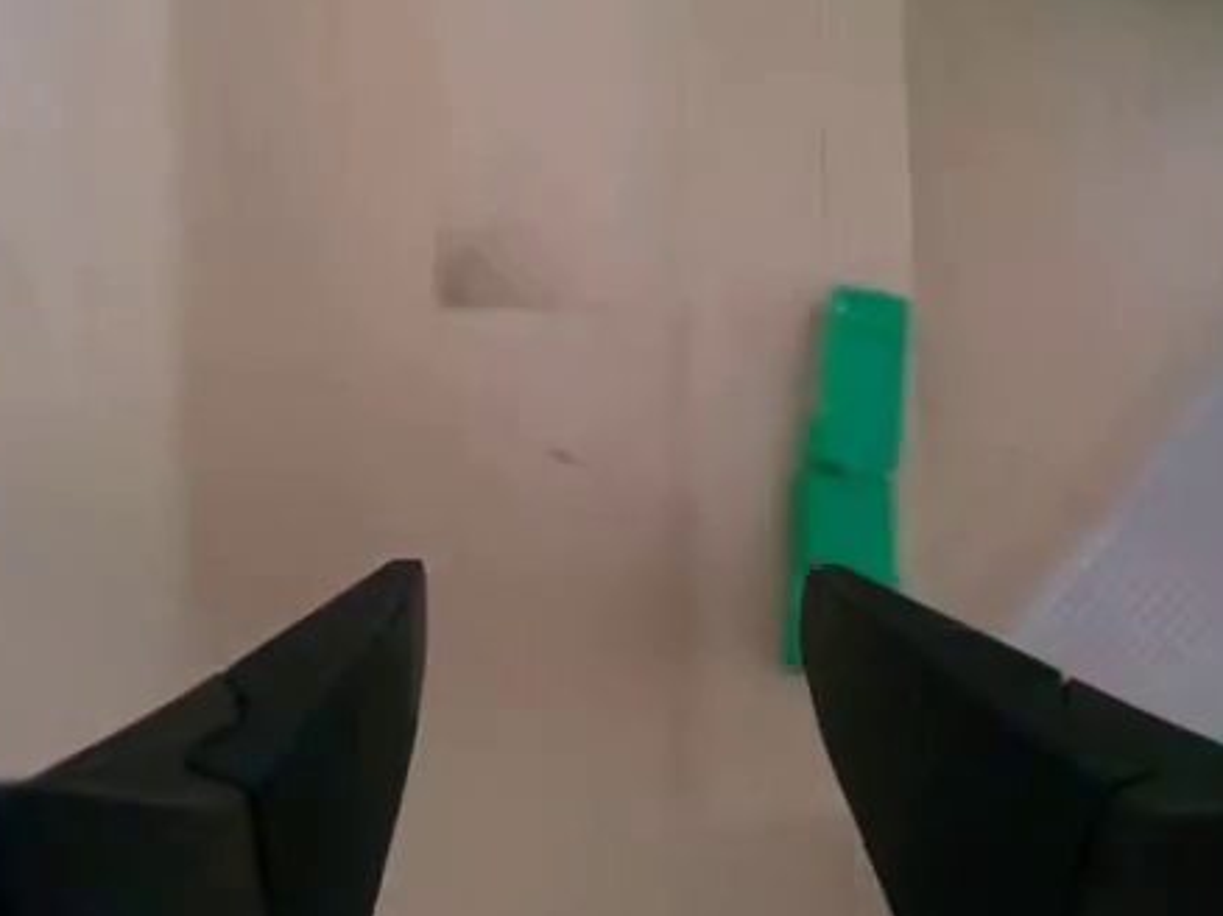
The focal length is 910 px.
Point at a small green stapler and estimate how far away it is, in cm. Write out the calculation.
Location: (853, 476)
Opposite edges: (795, 474), (898, 480)
Size in the image = sqrt((898 - 795)**2 + (480 - 474)**2) = 103 px
Actual size ~ 2.0 cm
Distance from the camera = focal length * actual size / size in the image = 910 * 2.0 / 103 = 17.7 cm
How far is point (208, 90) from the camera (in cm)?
16.7
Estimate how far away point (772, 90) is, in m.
0.179
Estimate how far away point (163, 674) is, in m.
0.165
